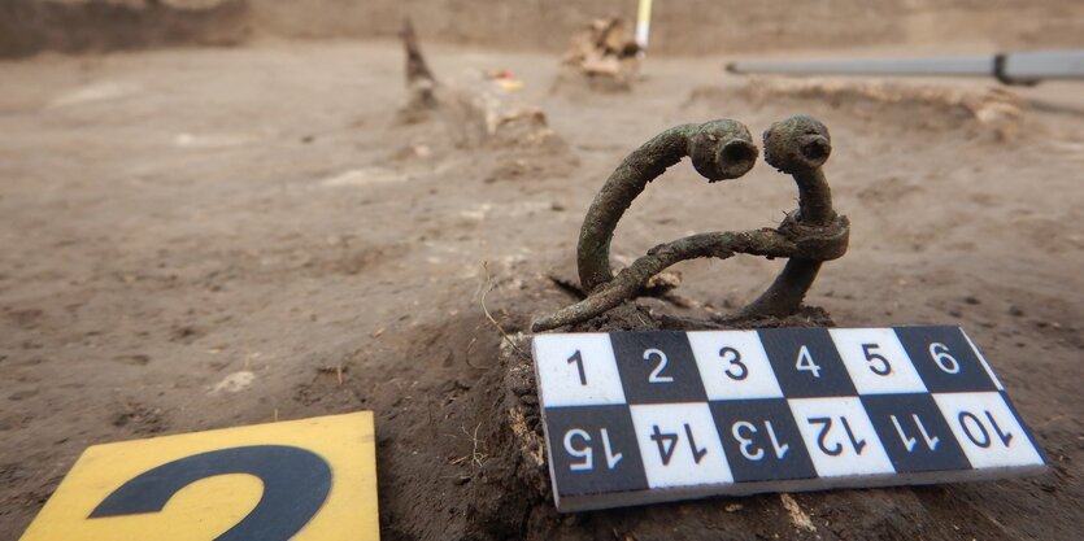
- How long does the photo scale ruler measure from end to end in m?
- 0.061 metres.
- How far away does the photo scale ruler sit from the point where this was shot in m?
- 0.106 metres.
